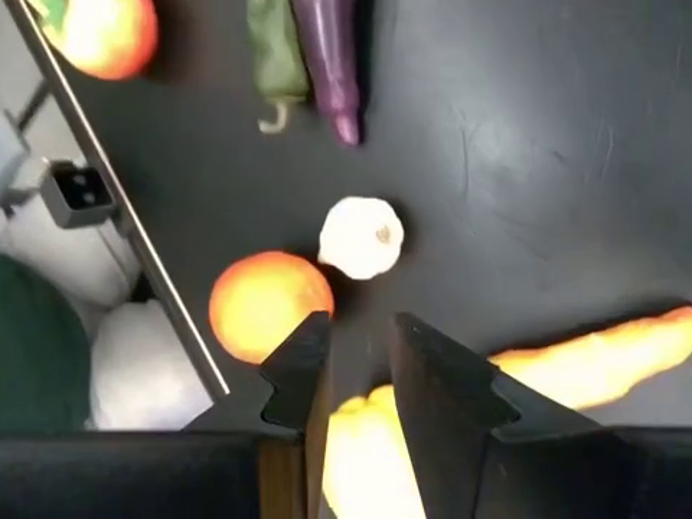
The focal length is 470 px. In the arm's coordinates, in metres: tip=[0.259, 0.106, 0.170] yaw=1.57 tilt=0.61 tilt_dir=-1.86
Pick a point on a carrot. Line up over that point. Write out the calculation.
Carrot: pixel (583, 372)
Spot straight below the gripper: (526, 240)
Error right in the image ≈ 0.036 m
Error up in the image ≈ -0.054 m
Image right, in the arm's axes = (cos(yaw), sin(yaw)) = (cos(1.57), sin(1.57)) = (0.001, 1.000)
Image up, in the arm's axes = (-sin(yaw), cos(yaw)) = (-1.000, 0.001)
Move = error right × image right + error up × image up = 0.036 × (0.001, 1.000) + (-0.054) × (-1.000, 0.001) = (0.054, 0.036) m
Goal = tip + move = (0.259, 0.106) + (0.054, 0.036) = (0.313, 0.142) m
Distance to move = √(0.054² + 0.036²) = 0.065 m
Already lined up (within 0.02 m)? 0.065 ≥ 0.02, so no
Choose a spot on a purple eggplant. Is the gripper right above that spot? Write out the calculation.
Purple eggplant: pixel (336, 77)
Spot straight below the gripper: (526, 240)
Error right in the image ≈ -0.097 m
Error up in the image ≈ 0.086 m
Image right, in the arm's axes = (cos(yaw), sin(yaw)) = (cos(1.57), sin(1.57)) = (0.001, 1.000)
Image up, in the arm's axes = (-sin(yaw), cos(yaw)) = (-1.000, 0.001)
Move = error right × image right + error up × image up = -0.097 × (0.001, 1.000) + 0.086 × (-1.000, 0.001) = (-0.086, -0.097) m
Goal = tip + move = (0.259, 0.106) + (-0.086, -0.097) = (0.173, 0.009) m
Distance to move = √((-0.086)² + (-0.097)²) = 0.130 m
Lined up (within 0.02 m)? 0.130 ≥ 0.02, so no
